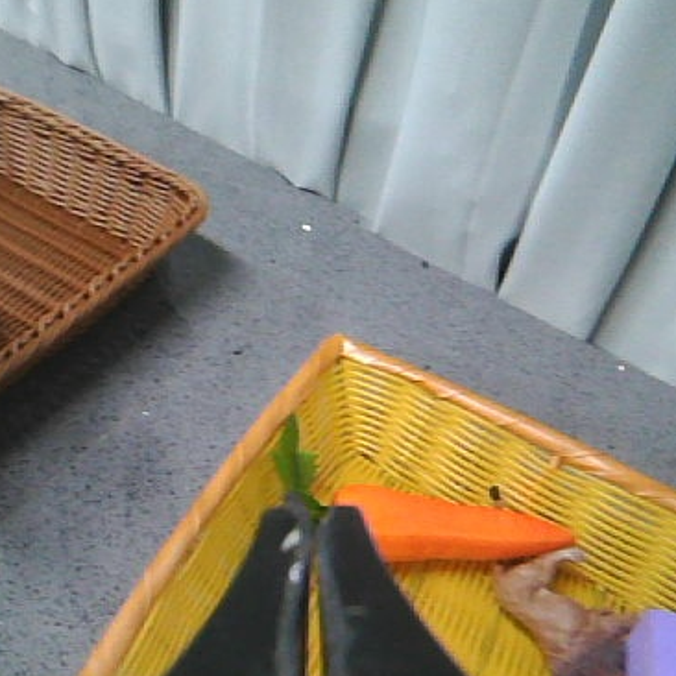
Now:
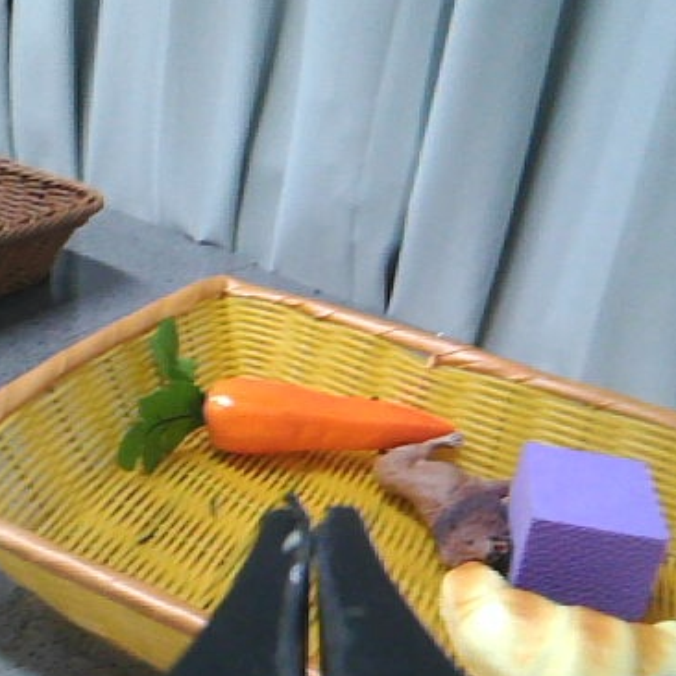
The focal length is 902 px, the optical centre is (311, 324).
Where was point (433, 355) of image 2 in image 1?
[557, 455]
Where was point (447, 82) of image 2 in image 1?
[597, 90]
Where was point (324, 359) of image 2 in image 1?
[442, 437]
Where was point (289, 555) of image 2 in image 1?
on the gripper
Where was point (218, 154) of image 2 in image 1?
[323, 106]
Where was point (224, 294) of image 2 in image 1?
[341, 358]
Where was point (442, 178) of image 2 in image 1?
[576, 186]
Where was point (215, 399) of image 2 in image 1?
hidden
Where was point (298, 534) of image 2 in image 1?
on the gripper
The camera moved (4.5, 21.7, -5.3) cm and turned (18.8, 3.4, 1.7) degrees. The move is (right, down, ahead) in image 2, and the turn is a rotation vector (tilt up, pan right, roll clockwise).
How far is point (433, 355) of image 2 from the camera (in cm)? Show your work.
In image 1: (557, 455)
Lens distortion: small
With the camera's turn undone = (557, 455) rotated by (-18.8, -3.4, -1.7) degrees = (532, 772)
Disparity in y = 772 - 355 = 417 px
Pixels from centre = 772 - 324 = 448 px
Depth = (focal length × move down - pixels from centre × move ahead) / disparity = (902 × 21.7 - 448 × (-5.3)) / 417 = (19573.4 - (-2374.4)) / 417 = 21947.8 / 417 = 52.6 cm
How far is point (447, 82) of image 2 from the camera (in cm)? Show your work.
In image 1: (597, 90)
Lens distortion: small
With the camera's turn undone = (597, 90) rotated by (-18.8, -3.4, -1.7) degrees = (529, 385)
Disparity in y = 385 - 82 = 303 px
Pixels from centre = 385 - 324 = 61 px
Depth = (focal length × move down - pixels from centre × move ahead) / disparity = (902 × 21.7 - 61 × (-5.3)) / 303 = (19573.4 - (-323.3)) / 303 = 19896.7 / 303 = 65.7 cm
